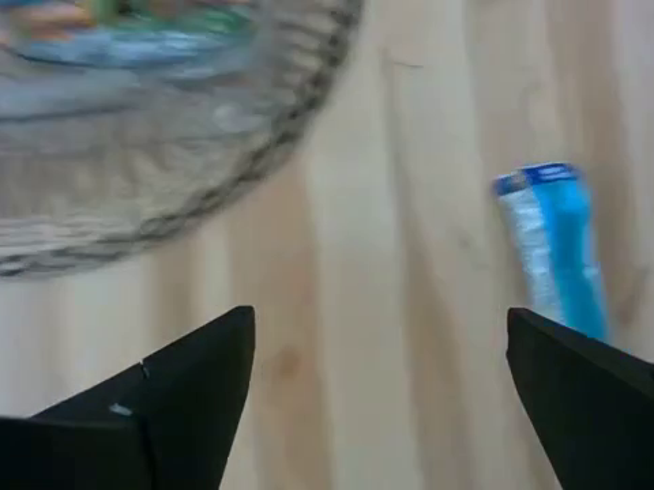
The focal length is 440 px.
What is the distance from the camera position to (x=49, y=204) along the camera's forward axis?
230 mm

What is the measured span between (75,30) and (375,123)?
159mm

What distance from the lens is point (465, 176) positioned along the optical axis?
223 mm

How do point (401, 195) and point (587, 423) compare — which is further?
point (401, 195)

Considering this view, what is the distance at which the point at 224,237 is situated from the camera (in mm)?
229

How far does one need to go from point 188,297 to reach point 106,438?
0.184 m

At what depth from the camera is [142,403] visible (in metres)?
0.061

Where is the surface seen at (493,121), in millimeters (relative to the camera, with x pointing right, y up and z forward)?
(85, 63, 222)

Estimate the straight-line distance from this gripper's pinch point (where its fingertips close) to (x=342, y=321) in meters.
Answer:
0.117

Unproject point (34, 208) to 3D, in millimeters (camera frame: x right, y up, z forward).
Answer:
(-150, 19, 230)

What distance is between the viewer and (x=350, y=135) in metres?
0.228

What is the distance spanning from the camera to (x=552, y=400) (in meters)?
0.084

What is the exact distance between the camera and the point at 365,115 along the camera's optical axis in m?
0.228

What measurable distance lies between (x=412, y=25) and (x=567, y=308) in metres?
0.161

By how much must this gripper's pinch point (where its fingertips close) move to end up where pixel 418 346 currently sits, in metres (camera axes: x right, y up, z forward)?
(0.034, -0.032, 0.114)

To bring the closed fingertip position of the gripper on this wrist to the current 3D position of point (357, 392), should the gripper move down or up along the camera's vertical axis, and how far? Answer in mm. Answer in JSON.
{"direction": "down", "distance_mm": 55}

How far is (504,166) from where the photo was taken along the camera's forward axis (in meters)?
0.222

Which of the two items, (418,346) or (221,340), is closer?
(221,340)

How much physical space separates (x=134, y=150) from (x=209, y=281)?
0.253 feet

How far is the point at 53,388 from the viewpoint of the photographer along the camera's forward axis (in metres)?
0.230

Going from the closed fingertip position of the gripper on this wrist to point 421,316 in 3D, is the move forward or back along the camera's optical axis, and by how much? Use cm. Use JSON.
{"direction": "forward", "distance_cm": 11.4}

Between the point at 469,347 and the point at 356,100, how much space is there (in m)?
0.140

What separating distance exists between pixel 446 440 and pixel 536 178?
0.453 feet

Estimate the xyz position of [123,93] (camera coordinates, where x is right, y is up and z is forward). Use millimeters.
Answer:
(-105, 78, 229)
